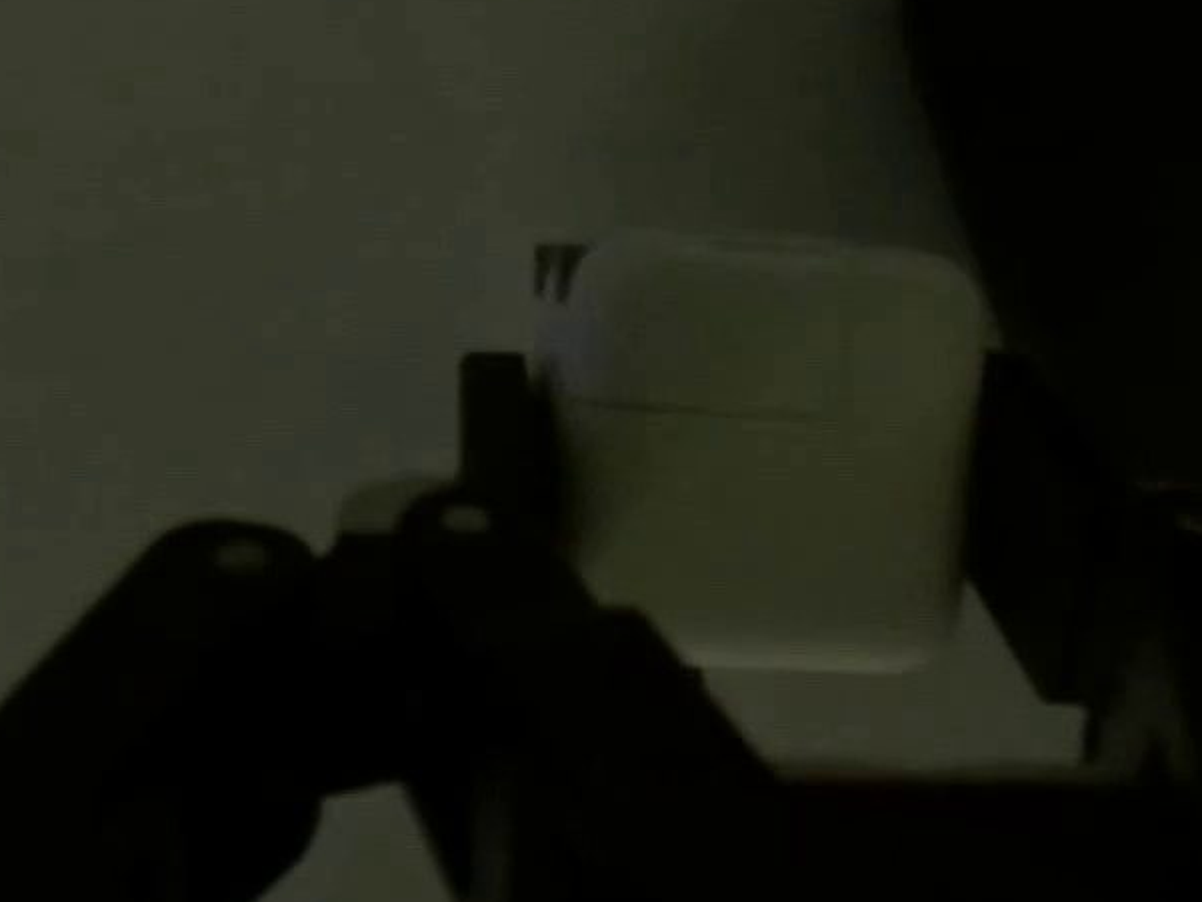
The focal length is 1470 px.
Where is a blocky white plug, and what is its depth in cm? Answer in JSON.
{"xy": [769, 477], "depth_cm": 14.6}
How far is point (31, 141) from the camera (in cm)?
17.1
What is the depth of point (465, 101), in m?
0.18
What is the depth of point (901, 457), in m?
0.15
